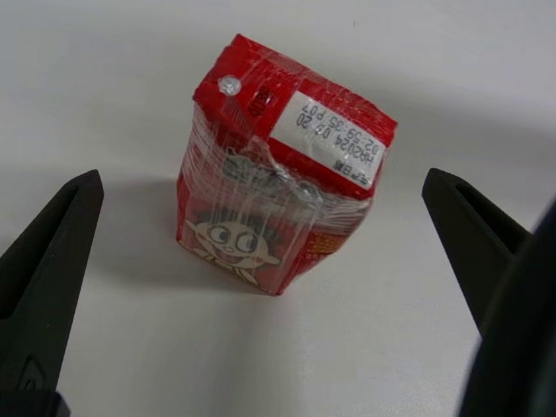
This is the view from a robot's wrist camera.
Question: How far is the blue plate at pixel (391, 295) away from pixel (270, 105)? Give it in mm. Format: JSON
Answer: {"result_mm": null}

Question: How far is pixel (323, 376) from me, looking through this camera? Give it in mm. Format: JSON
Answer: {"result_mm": 160}

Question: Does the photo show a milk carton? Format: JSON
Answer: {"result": true}

